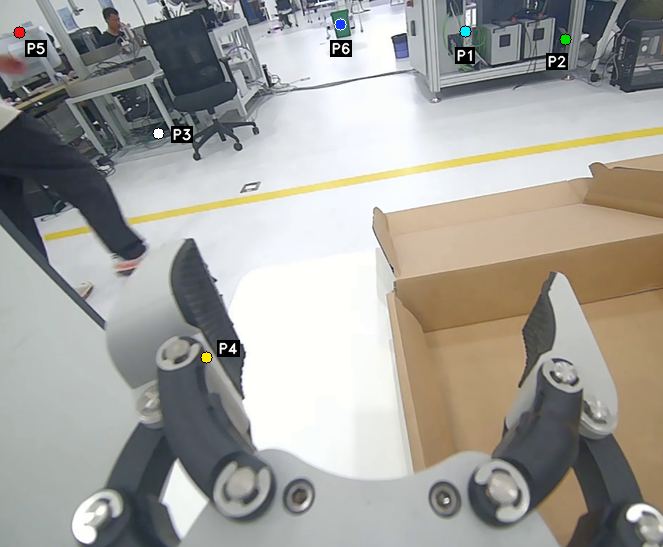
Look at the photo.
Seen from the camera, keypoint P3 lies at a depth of 12.2ft.
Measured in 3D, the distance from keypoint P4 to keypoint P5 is 15.0ft.
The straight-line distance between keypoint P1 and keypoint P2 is 2.9ft.
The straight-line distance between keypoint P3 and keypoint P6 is 11.4ft.
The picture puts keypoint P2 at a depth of 8.3ft.
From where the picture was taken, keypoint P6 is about 17.1ft away.
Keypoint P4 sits 0.3ft from the camera.
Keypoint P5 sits 9.8ft from the camera.
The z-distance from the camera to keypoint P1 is 8.3ft.
